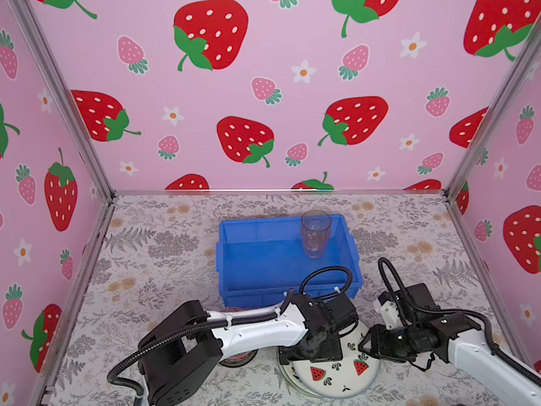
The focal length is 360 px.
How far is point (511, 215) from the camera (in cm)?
98.7
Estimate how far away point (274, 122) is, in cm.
107.2
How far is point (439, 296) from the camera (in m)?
0.992
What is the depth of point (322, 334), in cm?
62.3
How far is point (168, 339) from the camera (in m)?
0.428
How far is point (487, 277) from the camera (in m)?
1.084
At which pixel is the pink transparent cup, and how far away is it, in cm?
(316, 224), 104.8 cm
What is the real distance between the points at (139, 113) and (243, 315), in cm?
76.2
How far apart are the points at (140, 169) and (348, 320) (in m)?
0.850
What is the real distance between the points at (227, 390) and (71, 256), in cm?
59.8
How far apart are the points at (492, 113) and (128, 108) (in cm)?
103.7
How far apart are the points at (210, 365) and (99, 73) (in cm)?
83.8
